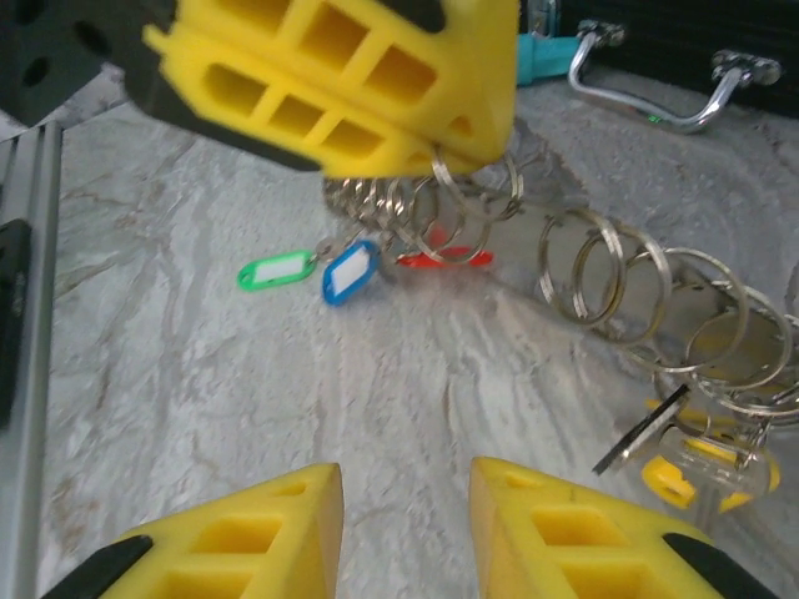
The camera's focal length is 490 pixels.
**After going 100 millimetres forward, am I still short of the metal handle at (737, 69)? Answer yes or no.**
Yes

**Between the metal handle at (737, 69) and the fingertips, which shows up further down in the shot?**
The fingertips

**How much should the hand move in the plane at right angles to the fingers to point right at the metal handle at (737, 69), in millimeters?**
Right by 177 millimetres / up by 74 millimetres

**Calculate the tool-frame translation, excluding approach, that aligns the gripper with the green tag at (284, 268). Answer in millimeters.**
Left by 68 millimetres / down by 32 millimetres

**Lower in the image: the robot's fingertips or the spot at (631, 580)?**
The spot at (631, 580)

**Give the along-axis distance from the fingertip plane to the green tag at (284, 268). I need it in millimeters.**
193 millimetres

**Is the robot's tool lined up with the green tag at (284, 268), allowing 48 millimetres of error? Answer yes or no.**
No

